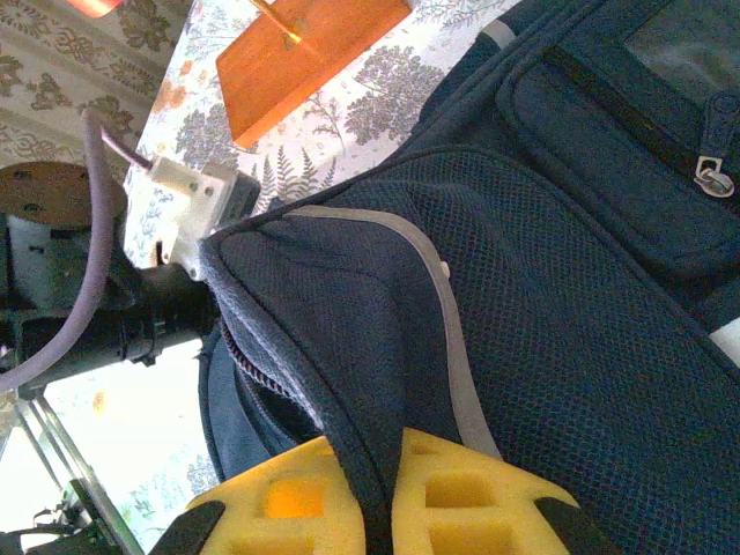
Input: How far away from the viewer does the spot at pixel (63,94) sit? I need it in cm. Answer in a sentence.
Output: The camera sees the spot at pixel (63,94) at a depth of 57.7 centimeters.
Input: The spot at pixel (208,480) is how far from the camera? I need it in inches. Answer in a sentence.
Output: The z-distance from the camera to the spot at pixel (208,480) is 16.7 inches.
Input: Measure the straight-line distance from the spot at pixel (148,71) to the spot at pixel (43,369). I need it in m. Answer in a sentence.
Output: In the real scene, the spot at pixel (148,71) and the spot at pixel (43,369) are separated by 0.563 meters, point to point.
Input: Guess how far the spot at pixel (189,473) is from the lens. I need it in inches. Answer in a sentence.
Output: The spot at pixel (189,473) appears at a camera distance of 17.3 inches.
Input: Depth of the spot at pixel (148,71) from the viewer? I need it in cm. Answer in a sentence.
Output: The distance from the camera to the spot at pixel (148,71) is 64.2 centimeters.
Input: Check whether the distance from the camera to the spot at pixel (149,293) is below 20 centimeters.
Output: No.
